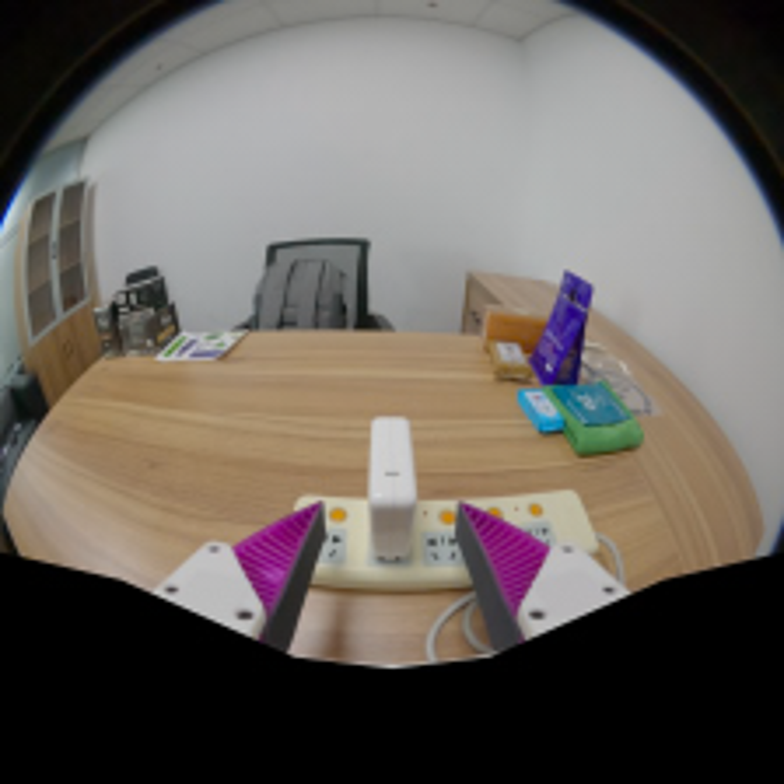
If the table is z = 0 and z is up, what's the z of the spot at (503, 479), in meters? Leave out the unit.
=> 0.000
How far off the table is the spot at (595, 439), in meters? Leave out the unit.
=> 0.021
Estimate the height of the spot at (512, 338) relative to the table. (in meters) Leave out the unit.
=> 0.036
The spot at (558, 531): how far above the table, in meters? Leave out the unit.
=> 0.034
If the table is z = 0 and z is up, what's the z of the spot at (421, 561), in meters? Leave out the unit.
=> 0.033
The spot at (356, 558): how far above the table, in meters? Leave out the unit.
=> 0.033
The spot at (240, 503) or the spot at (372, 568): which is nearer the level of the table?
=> spot at (240, 503)
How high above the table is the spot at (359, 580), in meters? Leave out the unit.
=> 0.025
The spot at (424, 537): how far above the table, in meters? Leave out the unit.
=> 0.033
